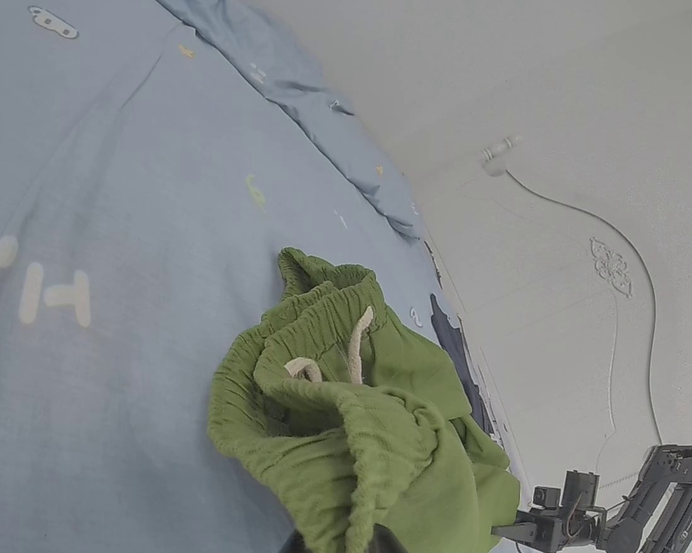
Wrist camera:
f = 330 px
Range to the surface at <299, 167> in mm?
Answer: 473
Can you tell how far the surface at <299, 231> is from the camera in mm?
Answer: 351
Guess how far the surface at <442, 157> is from the lens. (Unit: mm)
Answer: 1584
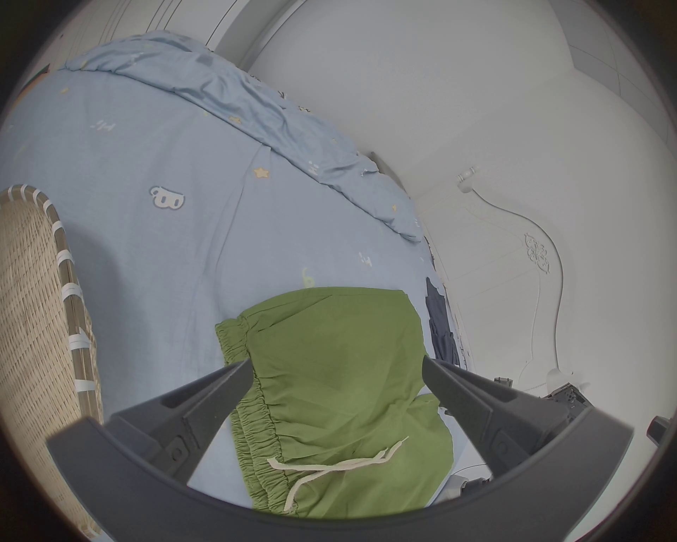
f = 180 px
Range to the surface at <454, 170> in mm?
Answer: 1148
Can you tell how far the surface at <380, 155> is from the camera in mm?
Answer: 1412
Guess how far the surface at <413, 115> is from the lens. (Unit: mm)
Answer: 1109
